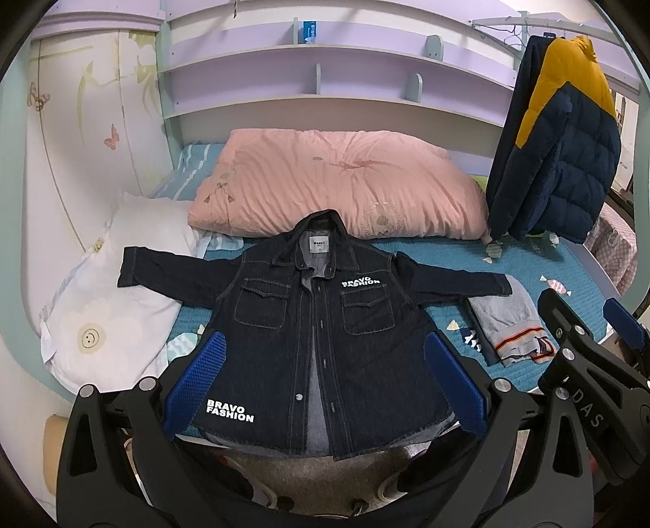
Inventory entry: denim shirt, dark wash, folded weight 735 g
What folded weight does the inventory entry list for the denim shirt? 735 g
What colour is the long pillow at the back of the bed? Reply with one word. Pink
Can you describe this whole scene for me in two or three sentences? A dark denim shirt with white lettering is spread out on a blue-covered bed, with a long pink pillow behind it and a white pillow to the left. A navy and yellow puffer jacket hangs on the right, and pale purple shelves curve along the wall above. Black gripper parts with blue pads reach in from the bottom of the view.
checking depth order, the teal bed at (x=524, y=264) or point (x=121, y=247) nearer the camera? Point (x=121, y=247).
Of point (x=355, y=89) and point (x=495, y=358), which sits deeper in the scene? Point (x=355, y=89).
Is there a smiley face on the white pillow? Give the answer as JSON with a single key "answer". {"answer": "yes"}
